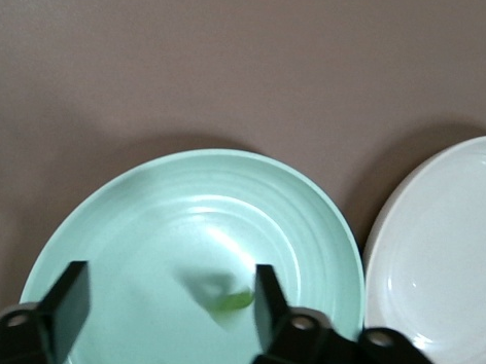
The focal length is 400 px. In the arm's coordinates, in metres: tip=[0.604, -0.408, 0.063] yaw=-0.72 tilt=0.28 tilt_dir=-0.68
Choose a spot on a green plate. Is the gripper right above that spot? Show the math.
Green plate: pixel (174, 234)
Spot straight below the gripper: (146, 243)
Gap right in the picture ~ 0.016 m
Gap up in the picture ~ 0.002 m
Picture right, in the arm's axes = (cos(yaw), sin(yaw)) = (cos(-0.72), sin(-0.72)) = (0.752, -0.659)
Picture up, in the arm's axes = (-sin(yaw), cos(yaw)) = (0.659, 0.752)
Move = gap right * picture right + gap up * picture up = 0.016 * (0.752, -0.659) + 0.002 * (0.659, 0.752) = (0.013, -0.009) m
New position = tip + move = (0.604, -0.408) + (0.013, -0.009) = (0.617, -0.417) m
Distance to move = sqrt(0.013**2 + (-0.009)**2) = 0.016 m
Lined up (within 0.02 m)? 0.016 < 0.02, so yes
